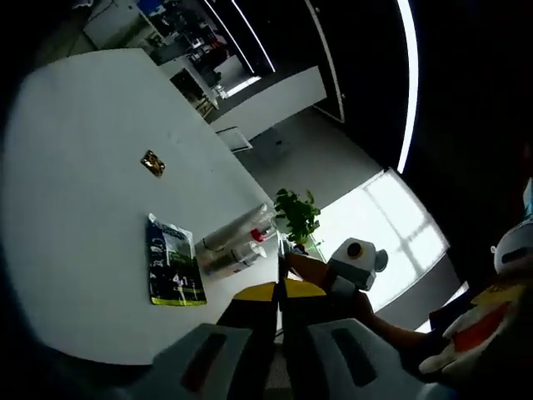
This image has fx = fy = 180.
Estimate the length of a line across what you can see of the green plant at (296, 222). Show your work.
Physical size ≈ 31.0 cm
Edge pixels: (295, 241), (298, 195)
Size in the image = sqrt((298 - 295)^2 + (241 - 195)^2) = 46 px
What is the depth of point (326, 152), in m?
3.071
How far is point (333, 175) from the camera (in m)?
2.841
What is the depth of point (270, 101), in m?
2.636
